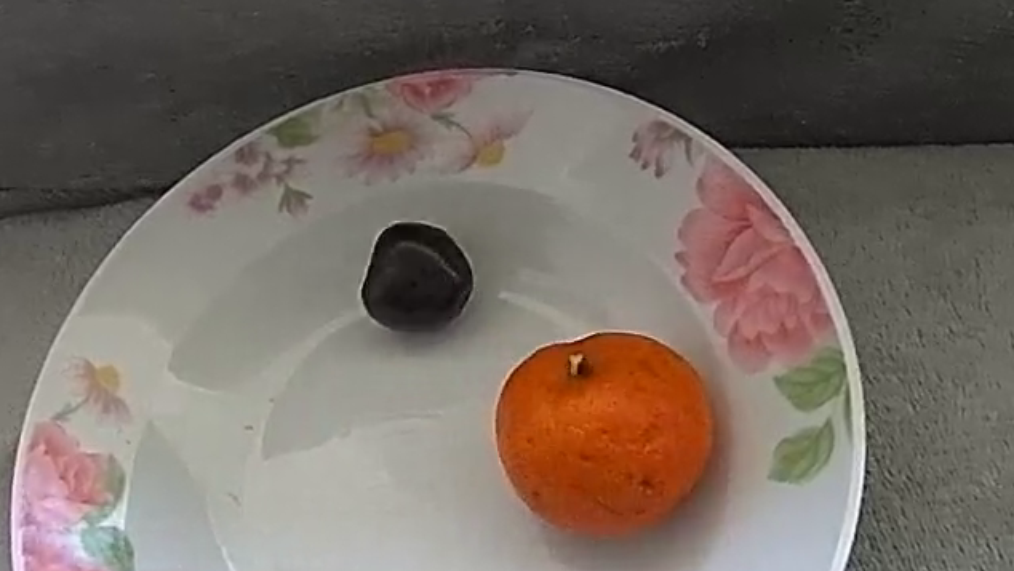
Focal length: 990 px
If paper is unrolled rightward across the image from beyond both, which of the small dark fruit at (416, 277) or the mandarin at (602, 434) vanishes under it second? -> the mandarin
To help a person at the camera spot the small dark fruit at (416, 277), should I tell them it's right or left of the mandarin at (602, 434)? -> left
Would the flowery plate at (112, 498) be right of centre in a horizontally flipped copy of this image? -> yes
